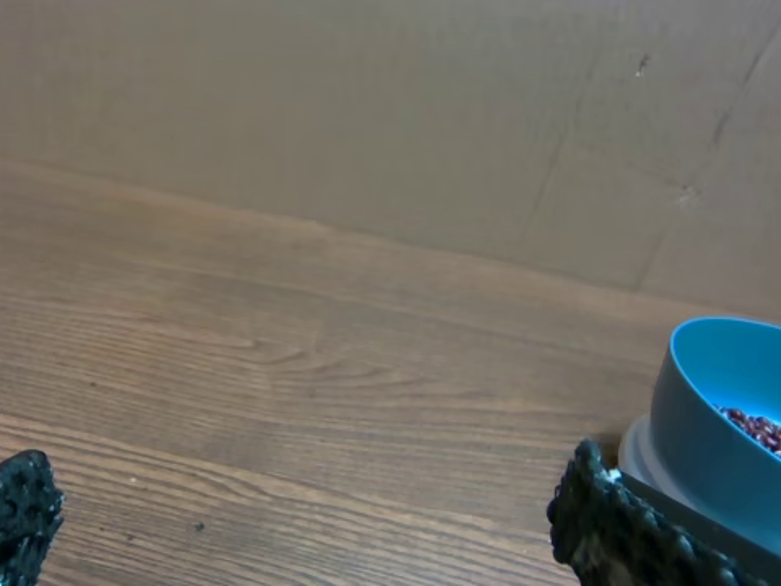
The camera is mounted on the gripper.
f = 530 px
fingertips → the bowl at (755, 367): 38.0 centimetres.
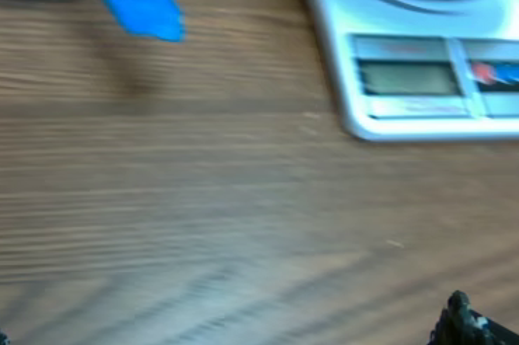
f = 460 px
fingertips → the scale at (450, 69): 23.4 centimetres.
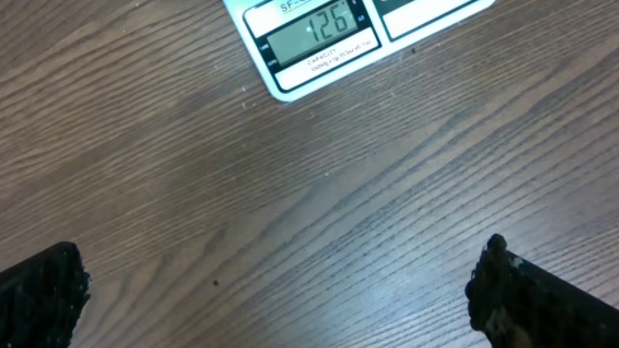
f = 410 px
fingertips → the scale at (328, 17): 18.1 centimetres.
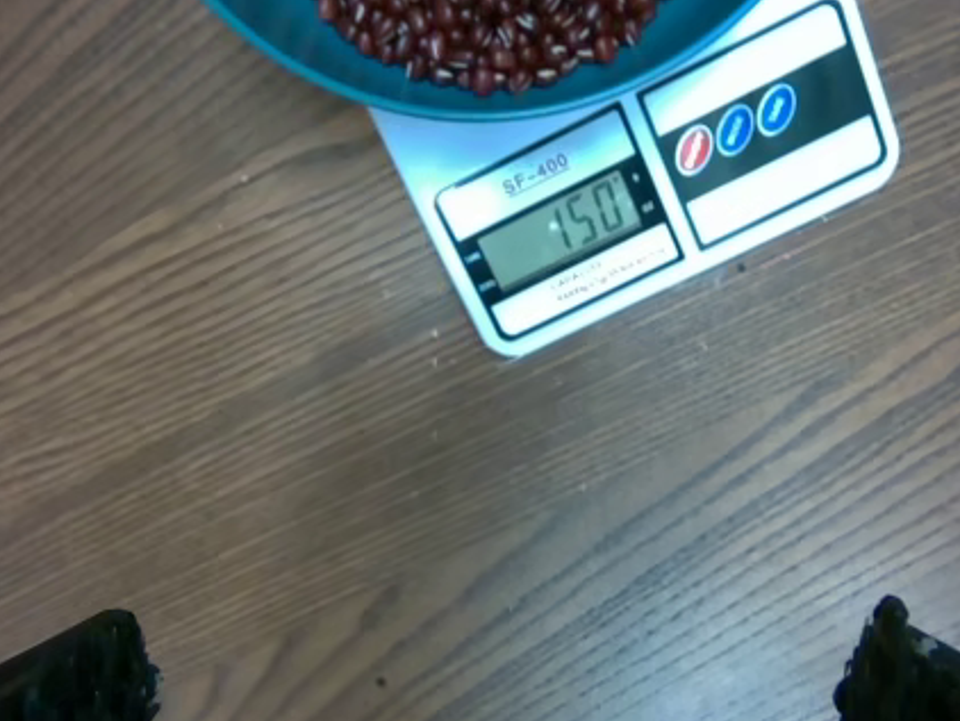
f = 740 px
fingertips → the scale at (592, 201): 18.3 centimetres.
